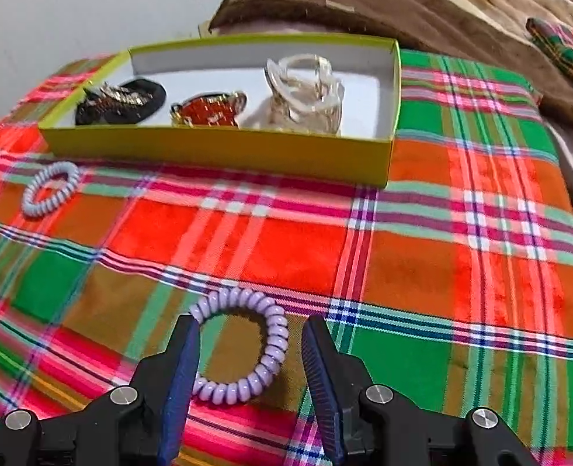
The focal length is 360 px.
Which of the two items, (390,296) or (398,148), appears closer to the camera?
(390,296)

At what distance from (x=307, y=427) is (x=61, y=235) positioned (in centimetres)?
18.9

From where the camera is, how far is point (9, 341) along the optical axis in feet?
0.505

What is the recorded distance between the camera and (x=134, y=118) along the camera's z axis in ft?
0.872

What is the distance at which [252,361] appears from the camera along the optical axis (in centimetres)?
14.4

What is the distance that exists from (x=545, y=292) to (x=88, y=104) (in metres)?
0.362

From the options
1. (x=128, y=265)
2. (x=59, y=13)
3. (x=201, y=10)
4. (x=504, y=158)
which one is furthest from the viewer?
(x=201, y=10)

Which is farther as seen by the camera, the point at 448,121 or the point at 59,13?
the point at 59,13

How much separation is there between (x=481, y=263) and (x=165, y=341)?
155 millimetres

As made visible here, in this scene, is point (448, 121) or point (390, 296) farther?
point (448, 121)

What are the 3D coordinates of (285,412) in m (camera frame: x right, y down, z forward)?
(0.001, 0.070, 0.129)

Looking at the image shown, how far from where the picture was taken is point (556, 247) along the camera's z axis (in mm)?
159

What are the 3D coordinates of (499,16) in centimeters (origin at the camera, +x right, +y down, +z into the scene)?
(40.5, -39.4, 48.9)

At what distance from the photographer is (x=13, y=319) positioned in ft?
0.536

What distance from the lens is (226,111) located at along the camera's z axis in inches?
9.00

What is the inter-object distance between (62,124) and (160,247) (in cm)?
18.7

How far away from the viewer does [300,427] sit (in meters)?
0.125

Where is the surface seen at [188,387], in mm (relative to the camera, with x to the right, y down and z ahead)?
(-26, 43, 91)

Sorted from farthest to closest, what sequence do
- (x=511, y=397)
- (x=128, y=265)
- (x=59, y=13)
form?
(x=59, y=13)
(x=128, y=265)
(x=511, y=397)

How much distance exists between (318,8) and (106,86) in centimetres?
28.2

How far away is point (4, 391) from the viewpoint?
0.132 m

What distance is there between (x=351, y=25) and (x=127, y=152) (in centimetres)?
30.6

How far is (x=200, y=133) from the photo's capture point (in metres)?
0.203
